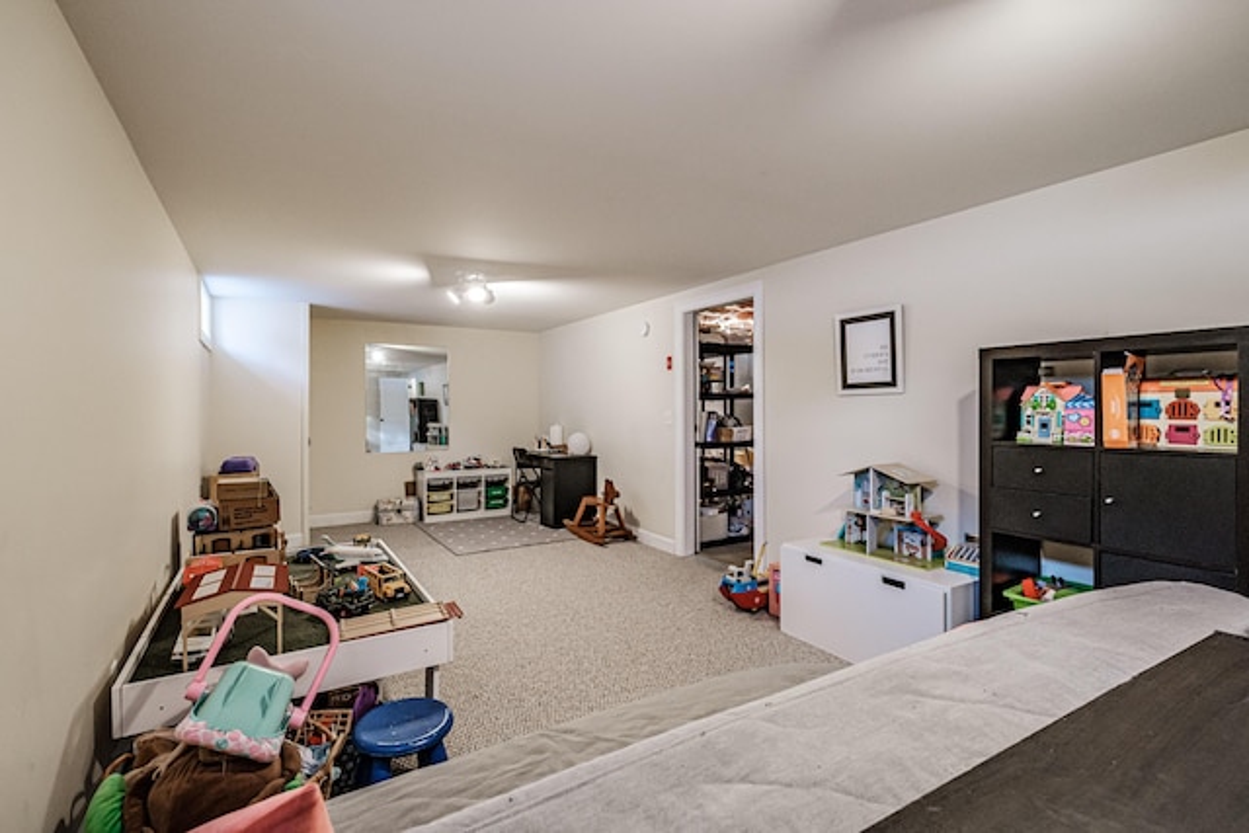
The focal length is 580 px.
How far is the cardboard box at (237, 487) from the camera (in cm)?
290.0
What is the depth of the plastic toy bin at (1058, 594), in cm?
244.5
